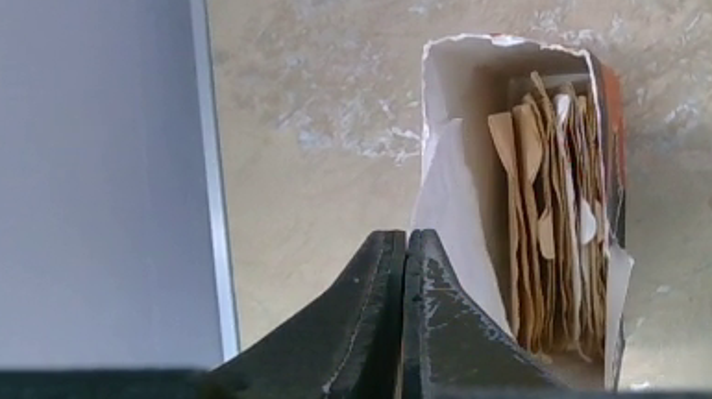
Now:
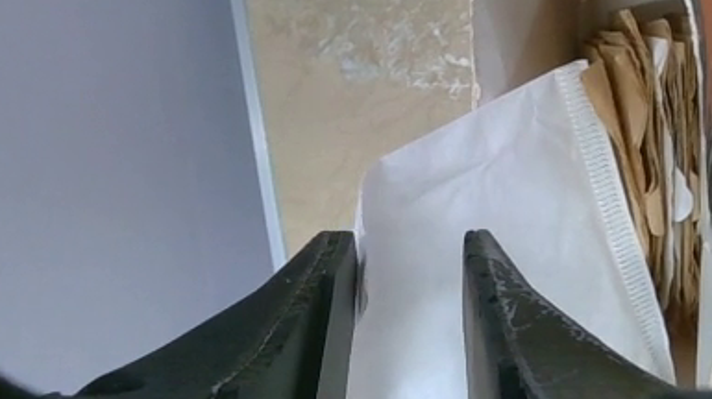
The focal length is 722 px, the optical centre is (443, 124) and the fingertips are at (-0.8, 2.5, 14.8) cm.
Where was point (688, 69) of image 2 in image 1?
[589, 115]
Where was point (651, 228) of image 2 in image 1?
[543, 251]
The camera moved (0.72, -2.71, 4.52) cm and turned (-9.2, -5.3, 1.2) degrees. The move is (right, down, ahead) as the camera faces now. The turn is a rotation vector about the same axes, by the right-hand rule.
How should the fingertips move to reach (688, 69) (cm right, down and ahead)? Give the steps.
Match in image 1: (589, 115)
Lens distortion: small
With the camera's turn undone = (589, 115) rotated by (9.2, 5.3, -1.2) degrees = (662, -8)
Shift in y = -8 - 69 = -77 px
Pixels from centre = -8 - 124 = -132 px
Depth = (focal length * move down - pixels from centre * move ahead) / shift = (722 * (-2.71) - (-132) * 4.52) / (-77) = (-1956.62 - (-596.64)) / (-77) = -1359.98 / (-77) = 17.7 cm
Right of the camera = (x - centre x) * depth / focal length = (688 - 443) * 17.7 / 722 = 6.0 cm
Down from the camera = (y - centre y) * depth / focal length = (69 - 124) * 17.7 / 722 = -1.3 cm
Offset = (right, down, depth) - fingertips = (6.0, -1.3, 17.7) - (-0.8, 2.5, 14.8) = (6.8, -3.8, 2.9) cm
Would closing now pinch that exact spot? no
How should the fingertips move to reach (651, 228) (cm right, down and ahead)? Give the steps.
Match in image 1: (543, 251)
Lens distortion: small
With the camera's turn undone = (543, 251) rotated by (9.2, 5.3, -1.2) degrees = (612, 132)
Shift in y = 132 - 228 = -96 px
Pixels from centre = 132 - 124 = 8 px
Depth = (focal length * move down - pixels from centre * move ahead) / shift = (722 * (-2.71) - 8 * 4.52) / (-96) = (-1956.62 - 36.16) / (-96) = -1992.78 / (-96) = 20.8 cm
Right of the camera = (x - centre x) * depth / focal length = (651 - 443) * 20.8 / 722 = 6.0 cm
Down from the camera = (y - centre y) * depth / focal length = (228 - 124) * 20.8 / 722 = 3.0 cm
Offset = (right, down, depth) - fingertips = (6.0, 3.0, 20.8) - (-0.8, 2.5, 14.8) = (6.8, 0.5, 6.0) cm
Would closing now pinch that exact spot? no
